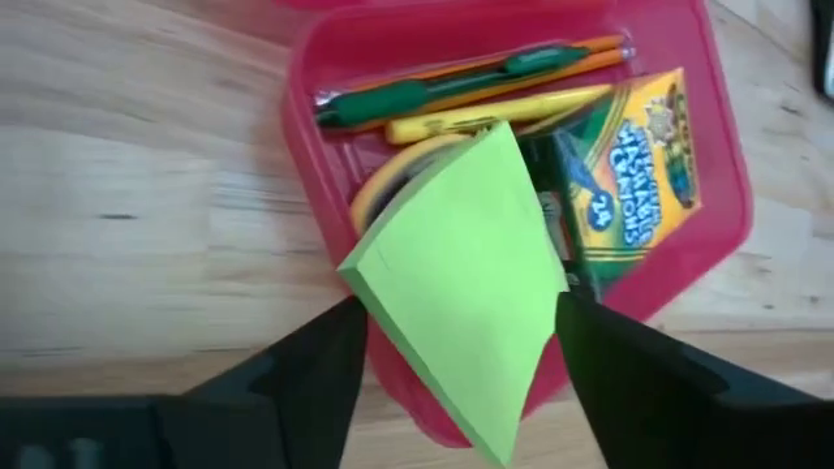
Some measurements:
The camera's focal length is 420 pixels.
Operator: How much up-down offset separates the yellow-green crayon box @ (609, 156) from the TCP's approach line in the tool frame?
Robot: 1.1 inches up.
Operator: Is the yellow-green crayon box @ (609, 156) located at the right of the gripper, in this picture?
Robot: yes
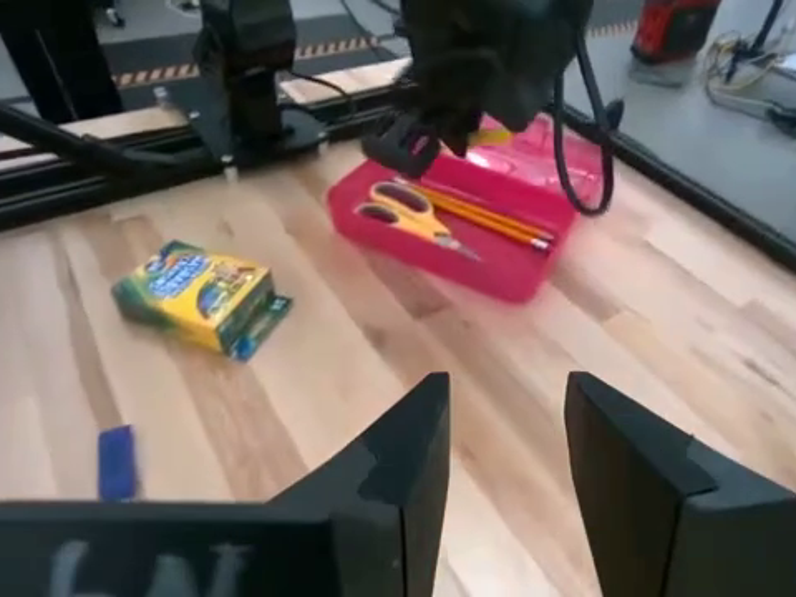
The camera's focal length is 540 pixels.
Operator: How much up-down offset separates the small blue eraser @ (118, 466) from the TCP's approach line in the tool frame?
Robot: 6.4 inches down.
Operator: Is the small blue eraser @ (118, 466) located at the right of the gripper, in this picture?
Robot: no
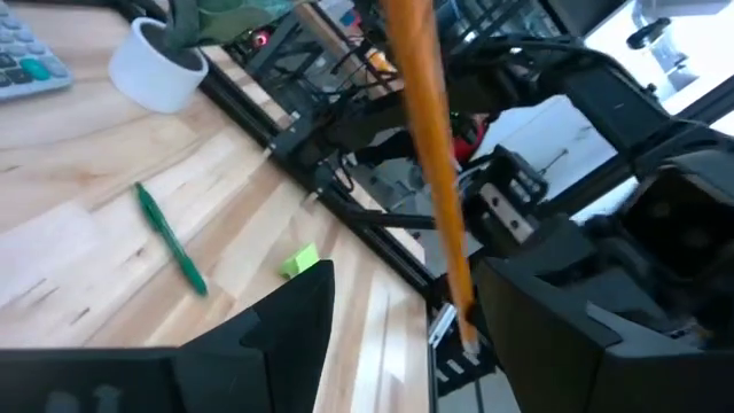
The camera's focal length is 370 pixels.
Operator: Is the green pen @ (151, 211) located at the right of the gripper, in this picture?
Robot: no
